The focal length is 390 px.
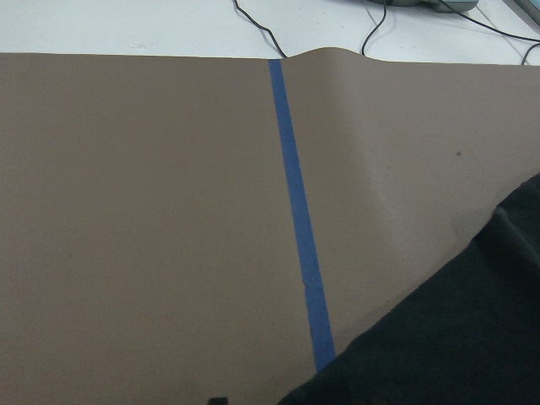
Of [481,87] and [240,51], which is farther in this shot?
[240,51]

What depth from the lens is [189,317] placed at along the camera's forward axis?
0.619 ft

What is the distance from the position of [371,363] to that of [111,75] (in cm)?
27.3

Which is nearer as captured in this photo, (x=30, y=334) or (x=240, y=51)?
(x=30, y=334)

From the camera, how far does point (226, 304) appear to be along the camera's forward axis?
0.194 m

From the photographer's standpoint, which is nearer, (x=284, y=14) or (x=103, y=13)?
(x=103, y=13)

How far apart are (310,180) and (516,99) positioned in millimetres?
208

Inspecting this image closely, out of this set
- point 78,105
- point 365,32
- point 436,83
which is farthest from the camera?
point 365,32

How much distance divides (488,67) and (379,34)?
0.284m

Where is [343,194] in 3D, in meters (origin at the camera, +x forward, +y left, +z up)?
(0.245, -0.046, 0.006)

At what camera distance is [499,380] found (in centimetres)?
17.8

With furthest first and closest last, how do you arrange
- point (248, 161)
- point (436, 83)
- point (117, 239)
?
point (436, 83), point (248, 161), point (117, 239)

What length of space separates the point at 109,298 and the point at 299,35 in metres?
0.504

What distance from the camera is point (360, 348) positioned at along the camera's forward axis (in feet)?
0.596

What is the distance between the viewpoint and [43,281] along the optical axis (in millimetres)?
195

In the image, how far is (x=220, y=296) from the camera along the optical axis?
0.646 feet

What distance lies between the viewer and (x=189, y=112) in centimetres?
28.5

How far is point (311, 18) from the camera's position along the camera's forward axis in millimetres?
619

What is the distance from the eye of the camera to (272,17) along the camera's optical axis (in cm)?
60.9

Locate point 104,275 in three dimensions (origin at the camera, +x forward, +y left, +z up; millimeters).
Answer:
(199, 84, -36)

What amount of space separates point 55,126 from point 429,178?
253mm

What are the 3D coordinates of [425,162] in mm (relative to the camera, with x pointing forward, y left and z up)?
(270, -107, 29)
